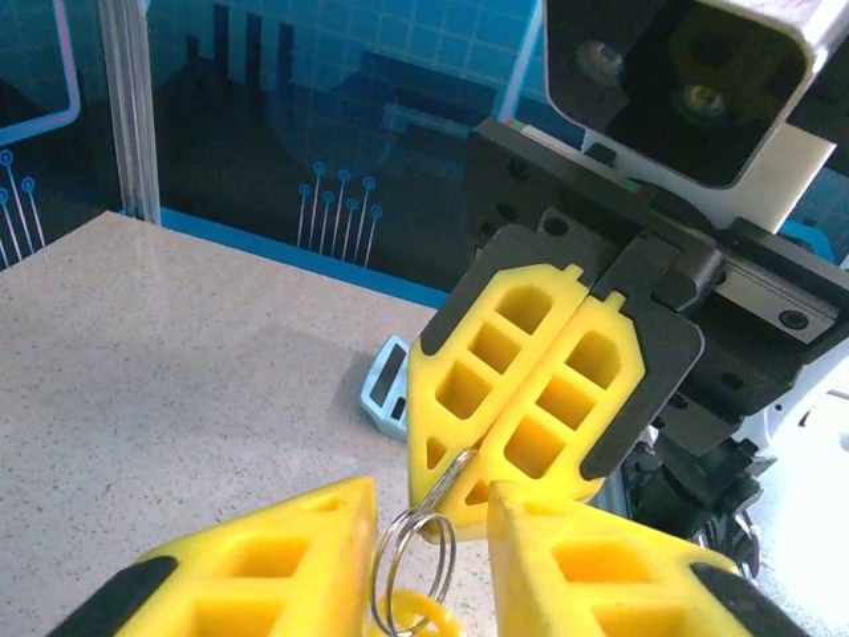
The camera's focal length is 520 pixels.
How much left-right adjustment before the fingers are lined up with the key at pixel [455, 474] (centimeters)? Right 0.5 cm.
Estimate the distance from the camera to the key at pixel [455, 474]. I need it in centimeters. 10.7 cm.
